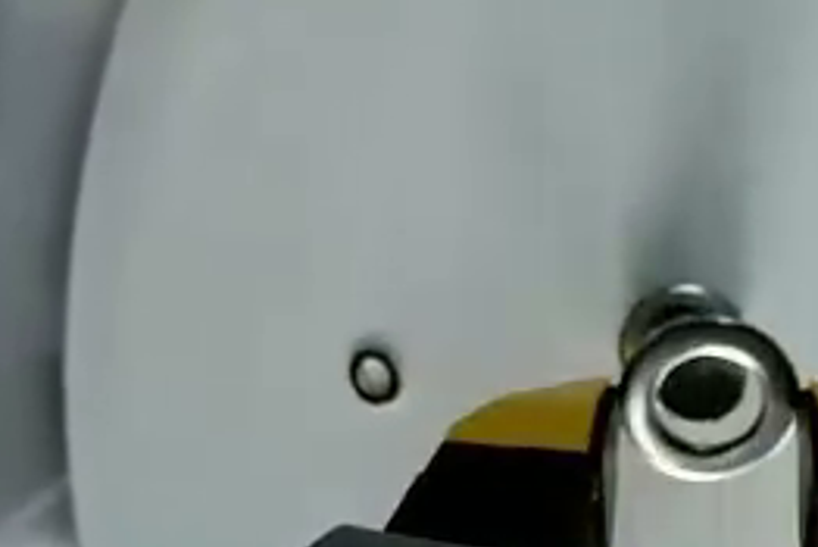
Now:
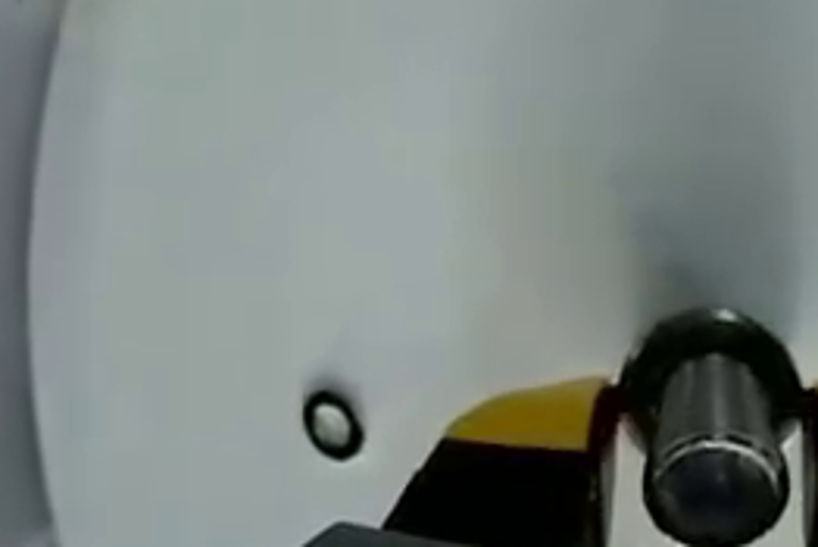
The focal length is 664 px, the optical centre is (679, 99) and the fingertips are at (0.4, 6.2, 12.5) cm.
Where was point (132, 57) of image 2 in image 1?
[188, 62]
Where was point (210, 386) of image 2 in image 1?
[254, 349]
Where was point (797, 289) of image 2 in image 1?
[766, 288]
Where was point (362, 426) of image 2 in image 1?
[400, 376]
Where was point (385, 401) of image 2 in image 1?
[415, 361]
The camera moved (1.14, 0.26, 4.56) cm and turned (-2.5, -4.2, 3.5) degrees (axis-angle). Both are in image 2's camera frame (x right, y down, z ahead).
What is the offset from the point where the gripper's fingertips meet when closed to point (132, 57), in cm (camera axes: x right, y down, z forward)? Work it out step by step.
In image 1: (188, 62)
Lens distortion: too large to triangulate
Depth ≈ 15.8 cm
Right of the camera ≈ -17.4 cm
Down from the camera ≈ -1.3 cm
From the fingertips = (right, down, depth) - fingertips = (-17.4, -1.3, 15.8) - (0.4, 6.2, 12.5) = (-17.8, -7.5, 3.3) cm
Between the fingers? no
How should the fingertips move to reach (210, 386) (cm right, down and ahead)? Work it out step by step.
In image 1: (254, 349)
Lens distortion: too large to triangulate
Depth ≈ 13.8 cm
Right of the camera ≈ -13.0 cm
Down from the camera ≈ 8.0 cm
From the fingertips = (right, down, depth) - fingertips = (-13.0, 8.0, 13.8) - (0.4, 6.2, 12.5) = (-13.4, 1.8, 1.3) cm
Between the fingers? no
